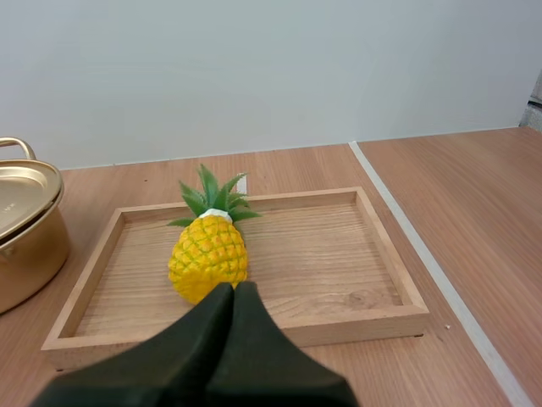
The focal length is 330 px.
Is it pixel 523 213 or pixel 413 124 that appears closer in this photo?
pixel 523 213

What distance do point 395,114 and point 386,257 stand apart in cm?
27.1

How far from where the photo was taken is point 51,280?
29.7cm

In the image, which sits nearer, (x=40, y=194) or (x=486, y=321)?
(x=486, y=321)

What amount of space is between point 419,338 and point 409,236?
10.9 cm

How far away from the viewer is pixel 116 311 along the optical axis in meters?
0.254

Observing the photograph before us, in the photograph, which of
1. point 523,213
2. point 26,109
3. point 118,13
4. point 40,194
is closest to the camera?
point 40,194

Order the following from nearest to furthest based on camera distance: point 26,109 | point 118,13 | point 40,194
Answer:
point 40,194, point 118,13, point 26,109

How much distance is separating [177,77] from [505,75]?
1.439 ft

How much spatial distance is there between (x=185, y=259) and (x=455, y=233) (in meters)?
0.250

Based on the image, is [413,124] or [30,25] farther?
[413,124]

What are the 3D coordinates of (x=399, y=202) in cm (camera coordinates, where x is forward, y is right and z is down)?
(35.7, 13.7, -0.5)

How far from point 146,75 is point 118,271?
251 mm

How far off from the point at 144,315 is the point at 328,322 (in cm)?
13.9

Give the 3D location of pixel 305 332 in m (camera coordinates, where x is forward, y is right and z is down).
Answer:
(0.221, 0.022, 0.085)

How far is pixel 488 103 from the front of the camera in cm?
46.3

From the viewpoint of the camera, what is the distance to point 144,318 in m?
0.248

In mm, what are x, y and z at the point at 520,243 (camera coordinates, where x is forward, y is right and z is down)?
(296, 225, 34)

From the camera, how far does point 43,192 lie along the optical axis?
285 mm

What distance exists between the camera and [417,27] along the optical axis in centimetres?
40.0

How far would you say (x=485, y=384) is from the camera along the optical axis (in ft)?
0.660

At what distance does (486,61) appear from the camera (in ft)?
1.414

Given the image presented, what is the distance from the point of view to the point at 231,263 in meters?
0.226
